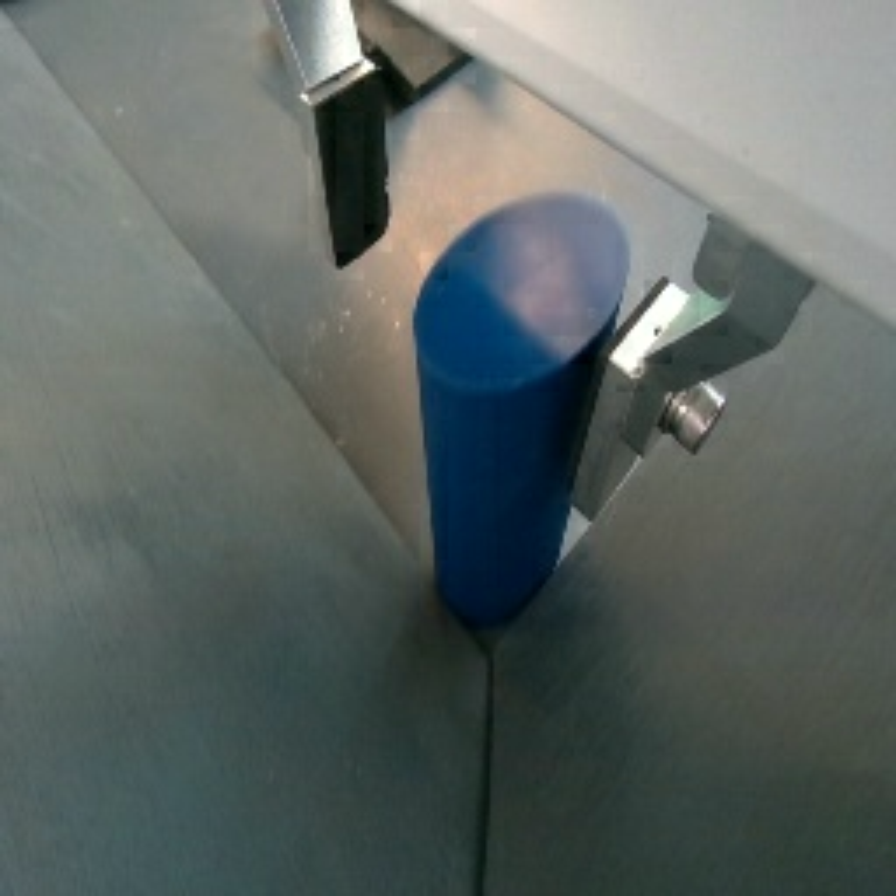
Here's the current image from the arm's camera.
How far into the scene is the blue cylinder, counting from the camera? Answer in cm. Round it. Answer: 11 cm
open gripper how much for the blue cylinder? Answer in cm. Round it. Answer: 4 cm
